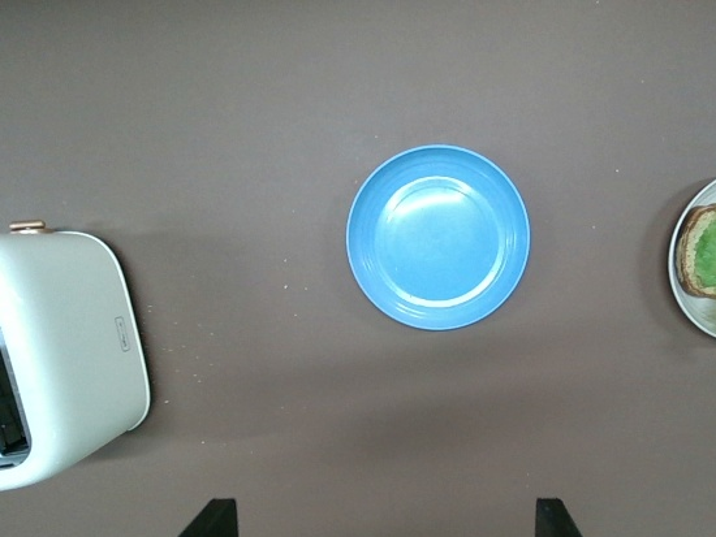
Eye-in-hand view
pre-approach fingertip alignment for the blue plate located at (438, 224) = 1.1 inches to the right, then 5.1 inches up
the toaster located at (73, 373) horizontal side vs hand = left
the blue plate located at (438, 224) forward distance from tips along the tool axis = 16.1 inches
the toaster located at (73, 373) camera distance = 17.8 inches
